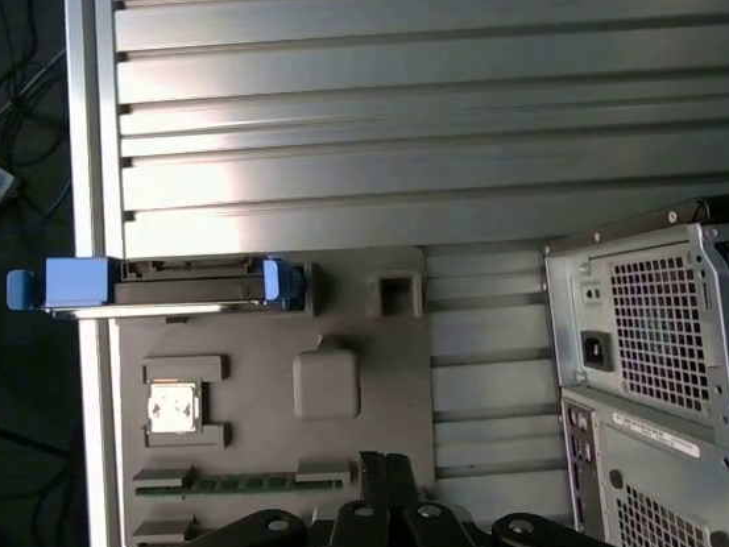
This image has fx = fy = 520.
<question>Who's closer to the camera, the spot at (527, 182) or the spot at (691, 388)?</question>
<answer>spot at (691, 388)</answer>
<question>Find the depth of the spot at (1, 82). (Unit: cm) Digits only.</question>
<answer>116.9</answer>
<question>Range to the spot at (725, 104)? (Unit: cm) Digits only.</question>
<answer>39.2</answer>
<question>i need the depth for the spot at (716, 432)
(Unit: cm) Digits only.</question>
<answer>21.6</answer>
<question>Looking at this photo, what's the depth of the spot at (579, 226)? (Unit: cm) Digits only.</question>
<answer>38.3</answer>
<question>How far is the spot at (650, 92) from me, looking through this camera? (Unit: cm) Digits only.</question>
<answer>39.0</answer>
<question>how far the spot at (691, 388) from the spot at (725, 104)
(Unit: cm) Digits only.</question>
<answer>25.3</answer>
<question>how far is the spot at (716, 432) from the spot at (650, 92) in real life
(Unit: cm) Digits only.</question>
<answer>27.2</answer>
